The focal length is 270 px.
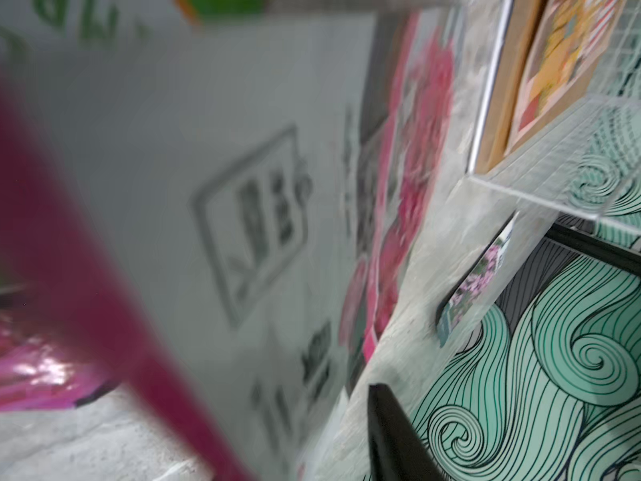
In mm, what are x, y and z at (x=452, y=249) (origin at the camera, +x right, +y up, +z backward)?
(135, -9, -269)

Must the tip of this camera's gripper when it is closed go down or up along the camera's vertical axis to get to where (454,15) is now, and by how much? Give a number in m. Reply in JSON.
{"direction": "up", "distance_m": 0.151}

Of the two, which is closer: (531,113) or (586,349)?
(531,113)

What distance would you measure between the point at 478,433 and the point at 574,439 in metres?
0.159

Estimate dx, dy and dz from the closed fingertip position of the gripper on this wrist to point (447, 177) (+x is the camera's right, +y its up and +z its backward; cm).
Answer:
(9.0, 9.5, -10.0)

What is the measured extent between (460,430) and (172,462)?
0.607 meters

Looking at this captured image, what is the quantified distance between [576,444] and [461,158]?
608 mm

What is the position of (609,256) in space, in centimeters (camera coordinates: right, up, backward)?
(64.5, -3.3, -58.0)

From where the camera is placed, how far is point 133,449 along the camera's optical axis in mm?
121

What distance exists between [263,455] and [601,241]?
0.838 metres

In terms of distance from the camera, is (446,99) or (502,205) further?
(502,205)

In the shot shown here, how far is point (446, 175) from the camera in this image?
0.193 meters

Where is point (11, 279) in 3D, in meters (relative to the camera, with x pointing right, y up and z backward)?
(-0.073, -0.009, -0.066)

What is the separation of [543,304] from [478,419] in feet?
0.925

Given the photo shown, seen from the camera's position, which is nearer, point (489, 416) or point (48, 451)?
point (48, 451)

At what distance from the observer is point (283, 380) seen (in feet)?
0.559

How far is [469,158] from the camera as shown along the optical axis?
0.658 ft

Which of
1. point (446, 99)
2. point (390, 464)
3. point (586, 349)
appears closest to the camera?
point (390, 464)

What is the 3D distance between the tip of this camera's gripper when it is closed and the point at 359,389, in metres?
0.203

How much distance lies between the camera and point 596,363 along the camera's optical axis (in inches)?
20.18

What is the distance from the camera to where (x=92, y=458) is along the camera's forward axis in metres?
0.110

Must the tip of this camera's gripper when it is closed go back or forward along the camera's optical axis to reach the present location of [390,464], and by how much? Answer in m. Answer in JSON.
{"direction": "back", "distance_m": 0.025}

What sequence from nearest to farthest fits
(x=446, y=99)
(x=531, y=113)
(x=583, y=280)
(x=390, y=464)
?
(x=390, y=464)
(x=446, y=99)
(x=531, y=113)
(x=583, y=280)

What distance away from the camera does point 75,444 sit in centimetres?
10.2

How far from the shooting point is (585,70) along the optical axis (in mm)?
239

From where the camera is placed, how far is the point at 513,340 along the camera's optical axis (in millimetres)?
584

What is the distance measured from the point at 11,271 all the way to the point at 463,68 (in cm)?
19.8
